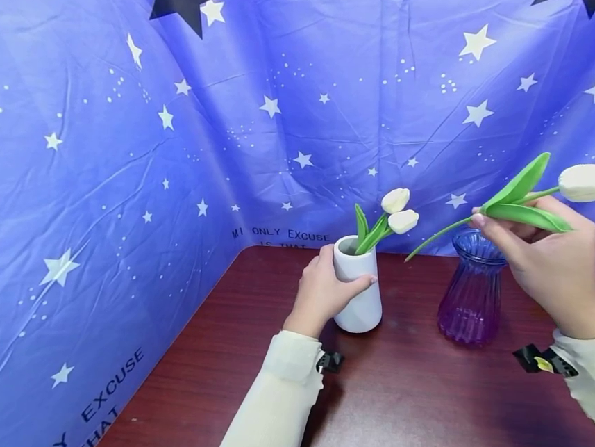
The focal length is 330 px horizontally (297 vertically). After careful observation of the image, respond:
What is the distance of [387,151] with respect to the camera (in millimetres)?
618

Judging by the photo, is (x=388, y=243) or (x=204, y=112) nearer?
(x=204, y=112)

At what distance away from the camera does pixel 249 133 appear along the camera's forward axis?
0.688 metres

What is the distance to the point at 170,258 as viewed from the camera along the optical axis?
1.987 ft

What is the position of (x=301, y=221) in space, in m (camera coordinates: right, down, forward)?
(0.012, -0.006, 0.818)

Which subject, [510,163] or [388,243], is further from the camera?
[388,243]

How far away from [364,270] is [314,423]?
259mm

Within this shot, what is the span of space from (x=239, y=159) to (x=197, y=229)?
19.1 centimetres

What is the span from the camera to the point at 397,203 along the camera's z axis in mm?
458

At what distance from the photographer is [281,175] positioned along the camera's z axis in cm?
74.6

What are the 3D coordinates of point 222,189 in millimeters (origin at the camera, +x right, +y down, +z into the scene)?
(-173, -89, 787)

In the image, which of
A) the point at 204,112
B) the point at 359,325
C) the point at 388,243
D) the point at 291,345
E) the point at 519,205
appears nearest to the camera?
the point at 519,205

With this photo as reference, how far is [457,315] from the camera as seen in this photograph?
0.533 metres

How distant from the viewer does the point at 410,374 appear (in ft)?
1.735

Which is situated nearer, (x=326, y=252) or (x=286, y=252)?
(x=326, y=252)

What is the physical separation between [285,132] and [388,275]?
423 mm

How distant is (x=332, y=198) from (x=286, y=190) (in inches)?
4.38

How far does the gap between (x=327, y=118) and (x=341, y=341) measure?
18.31 inches

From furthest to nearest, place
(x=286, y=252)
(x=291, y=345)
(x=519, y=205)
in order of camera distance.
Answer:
(x=286, y=252)
(x=291, y=345)
(x=519, y=205)

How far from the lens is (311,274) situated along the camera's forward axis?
1.661 feet

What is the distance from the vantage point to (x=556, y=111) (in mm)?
556

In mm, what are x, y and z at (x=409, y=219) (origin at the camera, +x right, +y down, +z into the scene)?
(161, -6, 452)

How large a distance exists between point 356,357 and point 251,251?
17.18 inches
